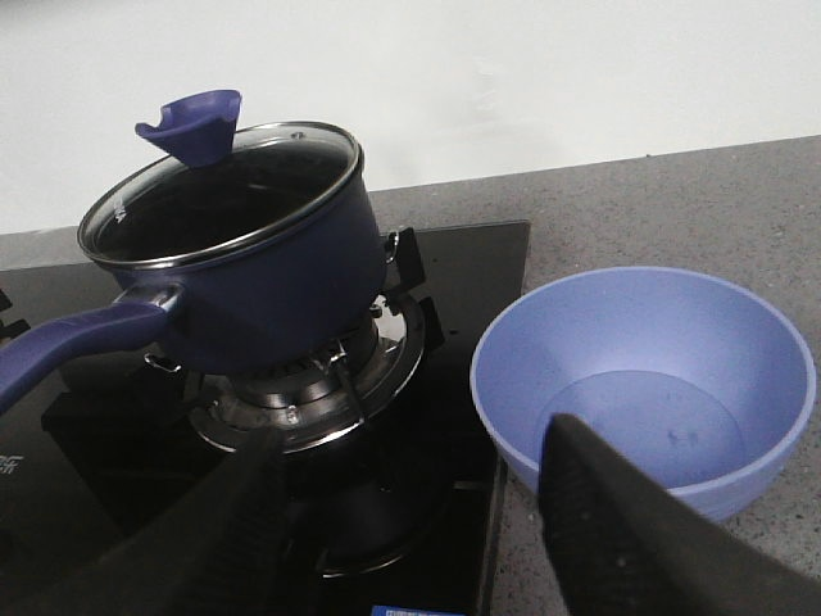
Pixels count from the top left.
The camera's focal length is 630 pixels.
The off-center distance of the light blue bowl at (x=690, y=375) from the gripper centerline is 15.1 centimeters to the right.
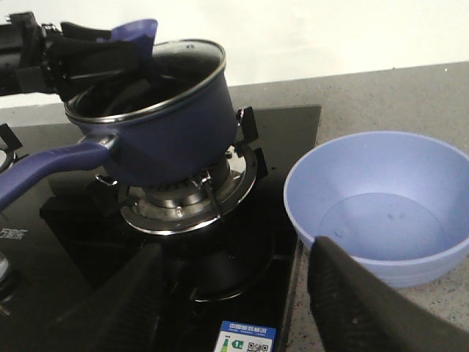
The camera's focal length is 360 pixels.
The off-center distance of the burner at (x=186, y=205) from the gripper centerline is 5.4 centimeters to the left.
